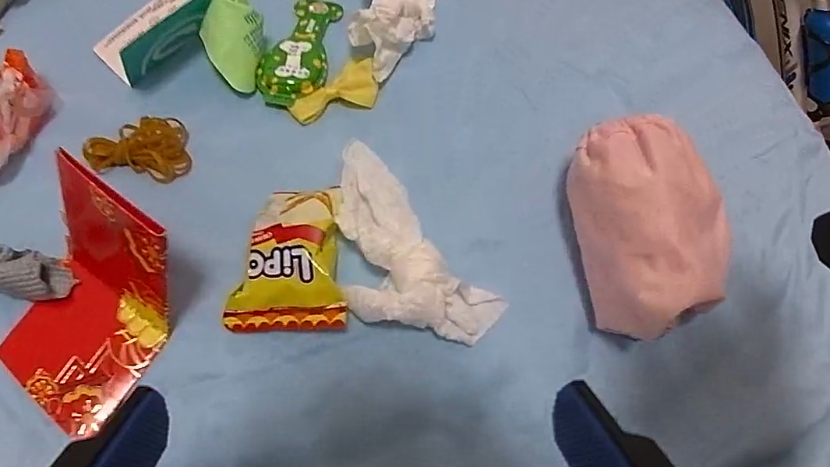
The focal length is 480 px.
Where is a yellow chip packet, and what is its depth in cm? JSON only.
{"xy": [288, 290], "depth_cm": 23.5}
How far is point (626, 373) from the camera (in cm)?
23.7
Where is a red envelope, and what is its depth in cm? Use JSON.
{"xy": [76, 354], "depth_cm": 23.5}
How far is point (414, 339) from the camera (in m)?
0.245
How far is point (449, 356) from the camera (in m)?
0.242
